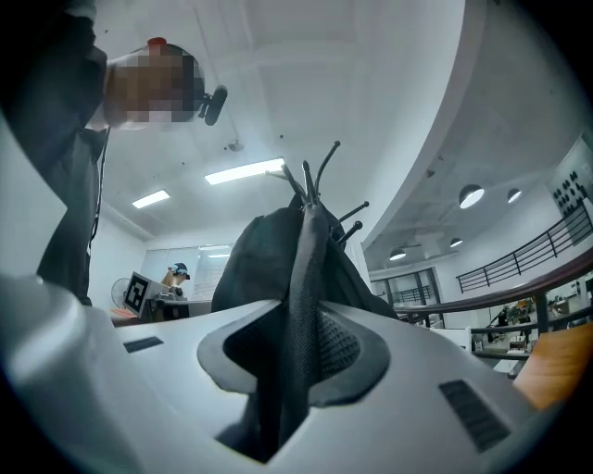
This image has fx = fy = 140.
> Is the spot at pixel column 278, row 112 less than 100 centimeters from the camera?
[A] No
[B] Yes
A
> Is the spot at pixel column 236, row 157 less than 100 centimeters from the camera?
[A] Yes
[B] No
B
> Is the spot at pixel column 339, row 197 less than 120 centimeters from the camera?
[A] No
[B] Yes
A
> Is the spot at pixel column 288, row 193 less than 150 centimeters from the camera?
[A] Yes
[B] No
B
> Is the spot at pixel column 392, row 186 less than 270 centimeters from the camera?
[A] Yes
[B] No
A
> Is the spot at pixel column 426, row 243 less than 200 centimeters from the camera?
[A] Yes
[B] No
B
